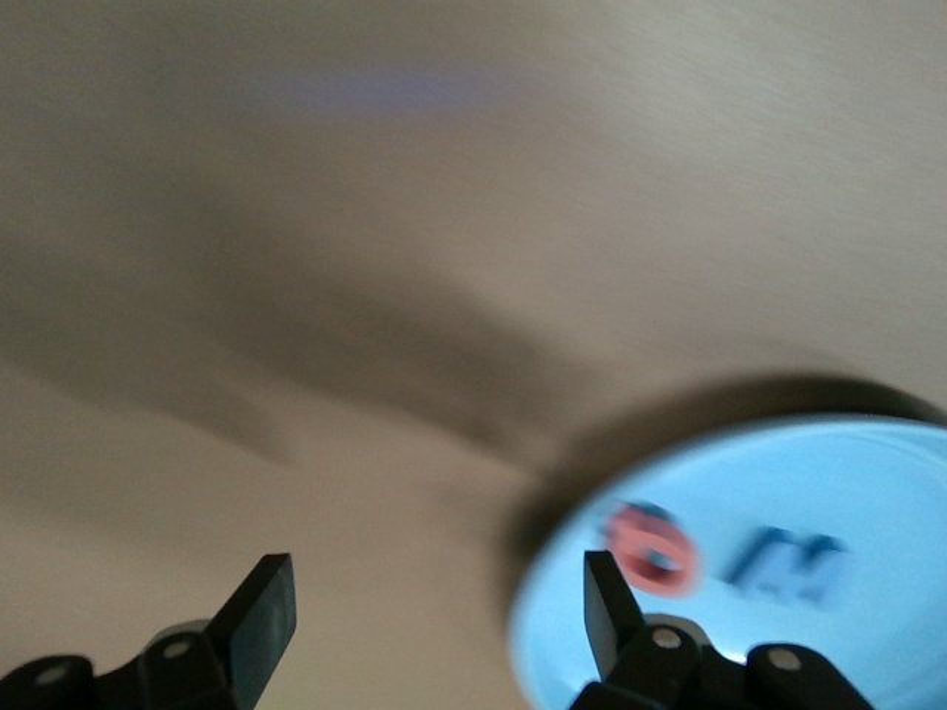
the blue plate @ column 887, row 472 lateral offset from jaws = 15.0 cm to the right
gripper advance needed to reach the blue plate @ column 887, row 472 = 2.9 cm
